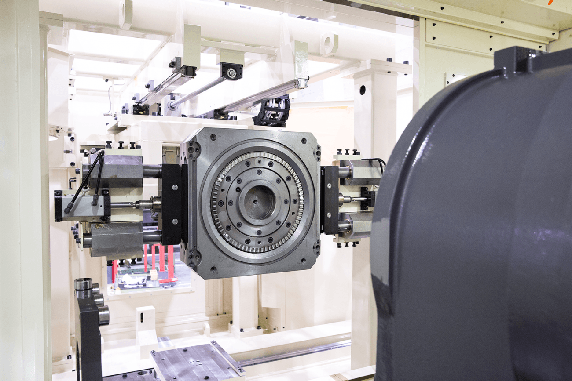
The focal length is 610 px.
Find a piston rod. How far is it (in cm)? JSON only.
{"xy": [146, 238], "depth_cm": 259.4}
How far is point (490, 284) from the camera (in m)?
1.15
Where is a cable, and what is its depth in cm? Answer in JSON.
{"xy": [83, 183], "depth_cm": 240.4}
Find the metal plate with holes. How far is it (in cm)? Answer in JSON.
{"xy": [251, 202], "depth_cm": 269.0}
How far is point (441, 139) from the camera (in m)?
1.20
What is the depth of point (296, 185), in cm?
273.5
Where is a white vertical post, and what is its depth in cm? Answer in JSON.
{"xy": [381, 147], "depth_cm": 361.7}
